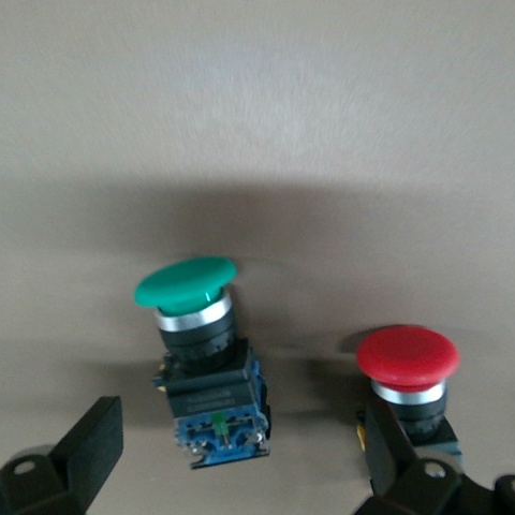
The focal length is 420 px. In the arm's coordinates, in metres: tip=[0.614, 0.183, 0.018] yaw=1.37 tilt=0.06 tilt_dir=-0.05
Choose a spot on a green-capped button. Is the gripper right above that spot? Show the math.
Green-capped button: pixel (197, 322)
Going straight down, the gripper lands at: (247, 410)
Offset right in the image: about -0.017 m
Offset up in the image: about 0.037 m
Image right, in the arm's axes = (cos(yaw), sin(yaw)) = (cos(1.37), sin(1.37)) = (0.199, 0.980)
Image up, in the arm's axes = (-sin(yaw), cos(yaw)) = (-0.980, 0.199)
Move = offset right * image right + offset up * image up = -0.017 * (0.199, 0.980) + 0.037 * (-0.980, 0.199) = (-0.040, -0.009) m
Target = tip + move = (0.614, 0.183) + (-0.040, -0.009) = (0.574, 0.174) m
Distance to move = sqrt((-0.040)^2 + (-0.009)^2) = 0.041 m
Lined up (within 0.02 m)? 0.041 >= 0.02, so no
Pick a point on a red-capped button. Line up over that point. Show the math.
Red-capped button: pixel (409, 357)
Going straight down, the gripper lands at: (247, 410)
Offset right in the image: about 0.064 m
Offset up in the image: about 0.019 m
Image right, in the arm's axes = (cos(yaw), sin(yaw)) = (cos(1.37), sin(1.37)) = (0.199, 0.980)
Image up, in the arm's axes = (-sin(yaw), cos(yaw)) = (-0.980, 0.199)
Move = offset right * image right + offset up * image up = 0.064 * (0.199, 0.980) + 0.019 * (-0.980, 0.199) = (-0.006, 0.067) m
Target = tip + move = (0.614, 0.183) + (-0.006, 0.067) = (0.608, 0.250) m
Distance to move = sqrt((-0.006)^2 + 0.067^2) = 0.067 m
Already lined up (within 0.02 m)? 0.067 >= 0.02, so no
